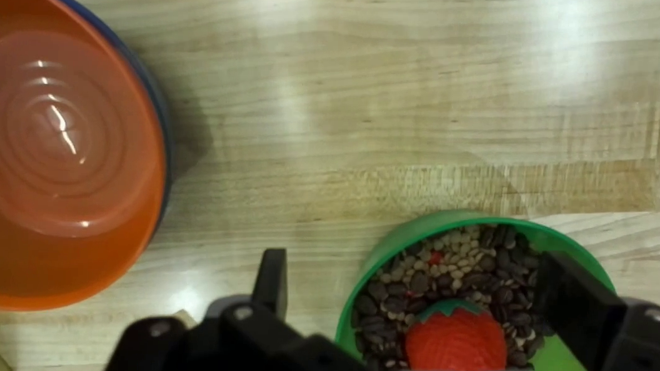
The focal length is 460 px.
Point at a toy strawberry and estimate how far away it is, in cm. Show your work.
Position in the image: (454, 336)
Opposite edges: (405, 336), (503, 336)
Apparent span = 503 - 405 = 98 px
Physical span ≈ 4.2 cm
Depth = focal length · physical span / apparent span = 460 · 4.2 / 98 = 19.7 cm
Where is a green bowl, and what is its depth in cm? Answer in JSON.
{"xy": [554, 361], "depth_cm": 21.8}
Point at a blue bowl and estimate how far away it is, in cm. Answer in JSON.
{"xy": [154, 91], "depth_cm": 15.9}
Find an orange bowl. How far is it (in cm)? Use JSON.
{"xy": [49, 167], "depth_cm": 20.6}
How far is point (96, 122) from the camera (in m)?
0.199
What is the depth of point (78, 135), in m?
0.202
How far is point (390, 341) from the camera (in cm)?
22.2
